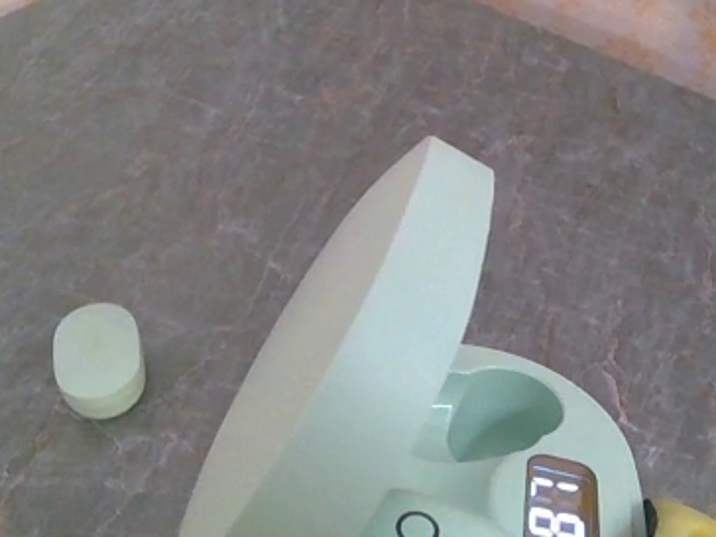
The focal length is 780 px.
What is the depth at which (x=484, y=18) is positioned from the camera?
677 mm

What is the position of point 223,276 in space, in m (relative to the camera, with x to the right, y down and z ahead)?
(-0.077, 0.005, 0.463)

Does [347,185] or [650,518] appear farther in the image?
[347,185]

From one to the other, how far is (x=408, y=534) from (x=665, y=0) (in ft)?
2.212

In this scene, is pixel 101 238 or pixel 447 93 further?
pixel 447 93

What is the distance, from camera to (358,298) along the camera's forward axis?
6.7 centimetres

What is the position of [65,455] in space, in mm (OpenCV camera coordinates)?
(-138, 89, 383)

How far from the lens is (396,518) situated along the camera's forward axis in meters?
0.077

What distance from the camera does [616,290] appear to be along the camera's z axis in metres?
0.465

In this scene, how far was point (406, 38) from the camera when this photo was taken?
0.647m

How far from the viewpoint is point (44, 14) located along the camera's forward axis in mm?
646

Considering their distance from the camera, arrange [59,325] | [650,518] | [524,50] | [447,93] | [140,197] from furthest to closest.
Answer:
[524,50]
[447,93]
[140,197]
[59,325]
[650,518]

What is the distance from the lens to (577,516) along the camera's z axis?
0.084m

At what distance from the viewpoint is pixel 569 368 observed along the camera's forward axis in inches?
16.68

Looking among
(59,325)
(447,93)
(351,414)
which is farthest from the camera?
(447,93)

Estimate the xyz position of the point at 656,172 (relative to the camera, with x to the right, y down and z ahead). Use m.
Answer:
(0.216, -0.070, 0.543)

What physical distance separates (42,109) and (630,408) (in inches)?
17.33

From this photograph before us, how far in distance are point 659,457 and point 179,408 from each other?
248mm

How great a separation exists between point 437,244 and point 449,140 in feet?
1.638

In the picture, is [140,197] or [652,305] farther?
[140,197]

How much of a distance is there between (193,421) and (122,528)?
2.37 inches

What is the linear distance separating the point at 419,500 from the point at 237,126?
0.503 m

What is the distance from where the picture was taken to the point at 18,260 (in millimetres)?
467
